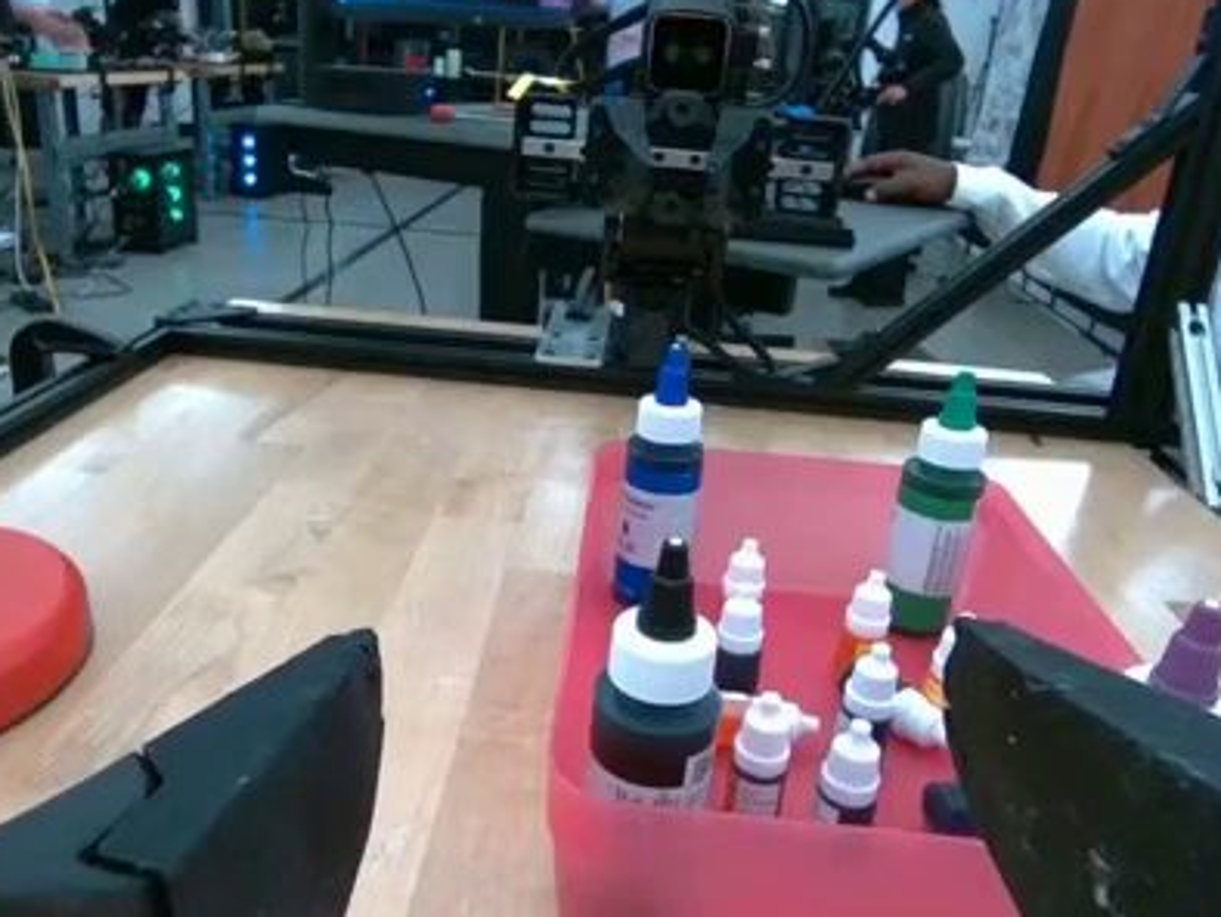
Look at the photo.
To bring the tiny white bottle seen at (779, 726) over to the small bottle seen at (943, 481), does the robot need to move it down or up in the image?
up
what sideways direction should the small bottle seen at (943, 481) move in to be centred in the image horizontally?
left
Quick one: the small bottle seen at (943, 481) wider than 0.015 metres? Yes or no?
yes
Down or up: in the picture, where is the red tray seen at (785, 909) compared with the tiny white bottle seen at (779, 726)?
down
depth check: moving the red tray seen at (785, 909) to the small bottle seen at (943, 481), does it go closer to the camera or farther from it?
farther
